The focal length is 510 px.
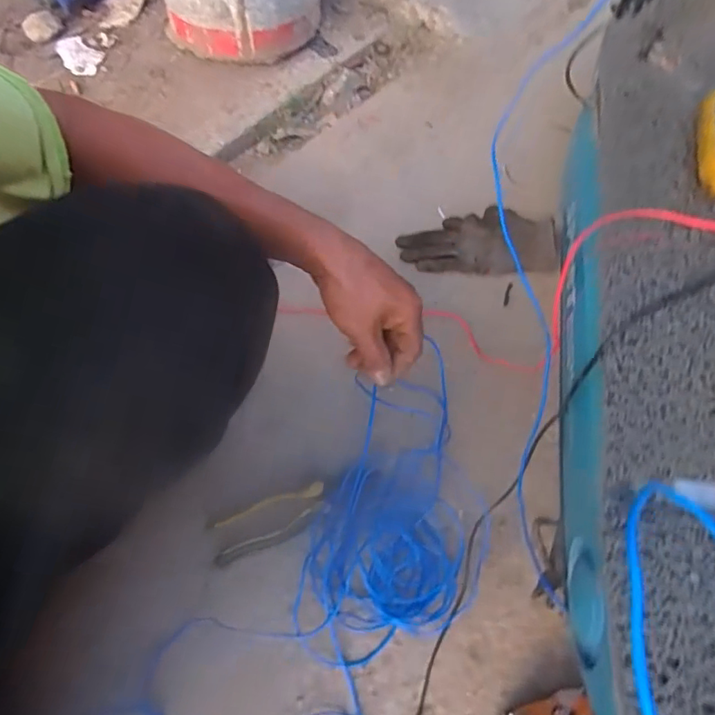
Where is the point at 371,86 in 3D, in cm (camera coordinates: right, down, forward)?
(2.6, -50.5, 94.7)

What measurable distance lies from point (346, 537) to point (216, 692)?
0.19 meters

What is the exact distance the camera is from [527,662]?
505mm

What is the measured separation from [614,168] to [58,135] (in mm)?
398

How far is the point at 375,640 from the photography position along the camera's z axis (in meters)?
0.52

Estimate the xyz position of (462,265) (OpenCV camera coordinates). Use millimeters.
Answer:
(148, -128, 713)

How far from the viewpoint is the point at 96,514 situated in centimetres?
38.5

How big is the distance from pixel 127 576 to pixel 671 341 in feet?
1.71

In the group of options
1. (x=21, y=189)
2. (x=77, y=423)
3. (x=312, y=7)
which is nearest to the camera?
(x=21, y=189)

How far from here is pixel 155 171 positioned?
1.348 feet

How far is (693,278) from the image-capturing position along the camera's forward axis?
0.975ft

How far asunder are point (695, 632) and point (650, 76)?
0.39m

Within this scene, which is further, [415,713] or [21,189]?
[415,713]

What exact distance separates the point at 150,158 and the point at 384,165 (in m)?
0.50

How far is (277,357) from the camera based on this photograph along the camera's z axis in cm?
63.1

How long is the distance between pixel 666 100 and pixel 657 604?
0.35 metres

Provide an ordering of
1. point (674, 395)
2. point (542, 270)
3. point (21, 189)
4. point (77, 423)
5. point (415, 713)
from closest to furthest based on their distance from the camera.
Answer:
point (674, 395), point (21, 189), point (77, 423), point (415, 713), point (542, 270)

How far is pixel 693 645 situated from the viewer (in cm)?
20.5

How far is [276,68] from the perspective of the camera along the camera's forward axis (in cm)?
93.3

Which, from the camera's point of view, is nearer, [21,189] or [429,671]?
[21,189]

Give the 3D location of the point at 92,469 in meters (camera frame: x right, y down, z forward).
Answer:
(-0.203, 0.085, 0.389)

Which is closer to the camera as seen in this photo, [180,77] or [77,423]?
[77,423]

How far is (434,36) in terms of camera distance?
958mm
